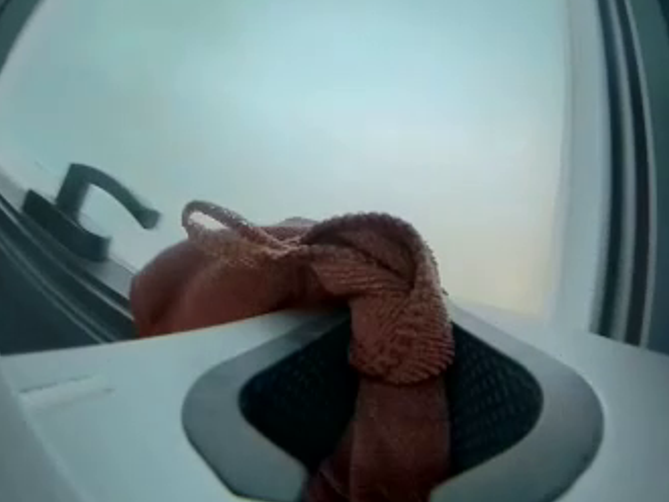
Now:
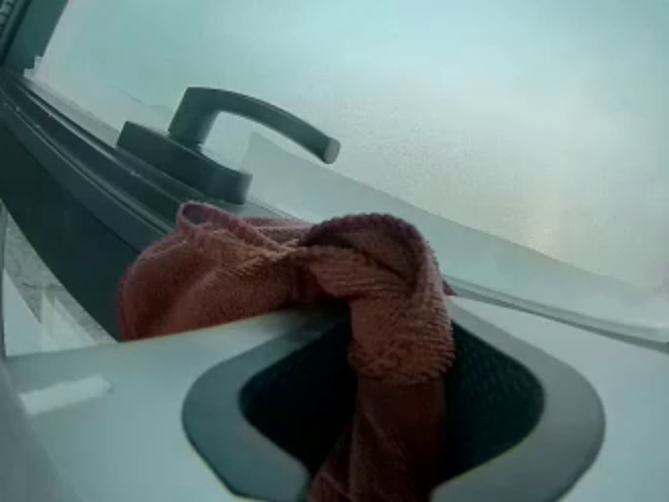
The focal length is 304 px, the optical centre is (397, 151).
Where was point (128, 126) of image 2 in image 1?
[30, 194]
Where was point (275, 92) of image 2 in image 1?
[141, 167]
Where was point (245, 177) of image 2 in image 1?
[106, 240]
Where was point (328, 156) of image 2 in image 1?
[149, 225]
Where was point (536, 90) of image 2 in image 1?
[354, 156]
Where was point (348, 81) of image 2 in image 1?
[195, 158]
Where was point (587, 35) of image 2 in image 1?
[411, 98]
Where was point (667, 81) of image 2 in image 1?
[502, 132]
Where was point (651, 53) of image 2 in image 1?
[484, 106]
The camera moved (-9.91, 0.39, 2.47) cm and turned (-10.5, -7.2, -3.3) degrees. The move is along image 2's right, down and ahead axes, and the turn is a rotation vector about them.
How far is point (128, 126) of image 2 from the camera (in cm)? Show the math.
Same point in image 1: (30, 194)
Lens distortion: too large to triangulate
Depth ≈ 18.1 cm
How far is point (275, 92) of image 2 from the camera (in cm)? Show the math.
Same point in image 1: (141, 167)
Lens distortion: too large to triangulate
Depth ≈ 21.5 cm
